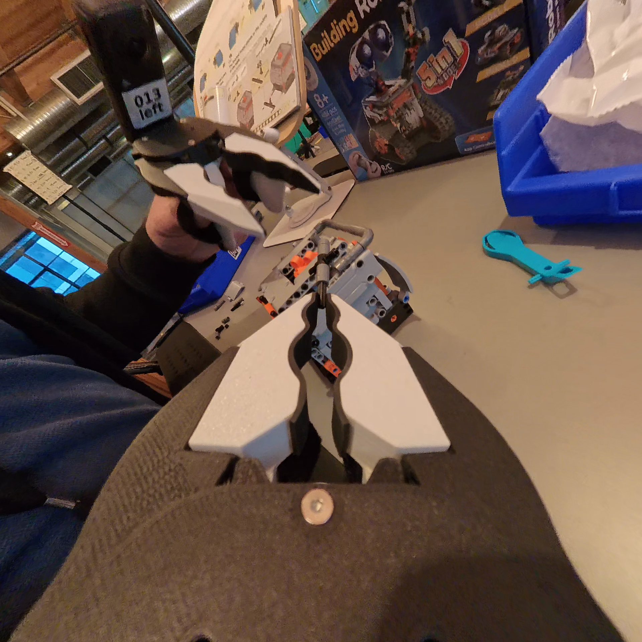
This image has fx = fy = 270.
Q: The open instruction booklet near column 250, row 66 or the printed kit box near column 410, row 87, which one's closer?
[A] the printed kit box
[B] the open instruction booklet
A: A
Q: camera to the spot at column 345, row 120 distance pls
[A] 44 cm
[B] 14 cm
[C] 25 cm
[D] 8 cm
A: A
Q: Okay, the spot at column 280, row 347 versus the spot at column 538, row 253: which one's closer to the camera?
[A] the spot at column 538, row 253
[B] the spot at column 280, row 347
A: B
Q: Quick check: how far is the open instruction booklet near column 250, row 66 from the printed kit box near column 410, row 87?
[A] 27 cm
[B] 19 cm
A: A
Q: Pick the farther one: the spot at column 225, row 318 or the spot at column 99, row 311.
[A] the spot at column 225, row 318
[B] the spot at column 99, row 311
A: A
